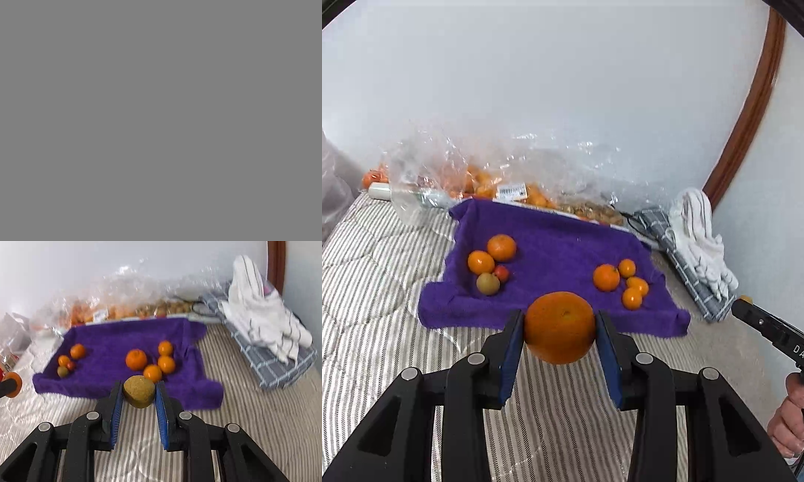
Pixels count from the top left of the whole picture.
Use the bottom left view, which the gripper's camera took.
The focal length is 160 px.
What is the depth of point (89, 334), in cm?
44.4
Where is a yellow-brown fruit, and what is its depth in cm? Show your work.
Position in the image: (139, 394)
Edges: (131, 405), (146, 377)
Span in pixels = sqrt((146 - 131)^2 + (405 - 377)^2) = 32 px
Physical span ≈ 2.3 cm
Distance from the camera = focal length * physical span / span in pixels = 160 * 2.3 / 32 = 11.5 cm
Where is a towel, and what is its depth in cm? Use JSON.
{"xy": [110, 347], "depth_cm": 40.2}
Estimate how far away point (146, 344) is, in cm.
37.9
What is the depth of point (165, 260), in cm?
45.7
